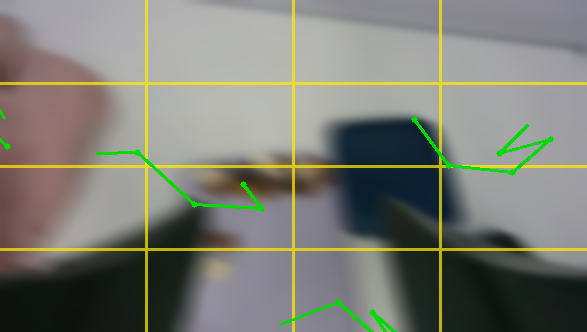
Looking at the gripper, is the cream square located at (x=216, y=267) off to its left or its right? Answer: left
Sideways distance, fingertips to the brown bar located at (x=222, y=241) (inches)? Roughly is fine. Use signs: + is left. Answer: 4
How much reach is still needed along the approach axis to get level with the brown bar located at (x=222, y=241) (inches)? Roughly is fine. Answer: 4
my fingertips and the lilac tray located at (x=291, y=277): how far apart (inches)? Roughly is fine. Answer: 11
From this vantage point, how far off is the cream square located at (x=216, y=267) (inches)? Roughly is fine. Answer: 15
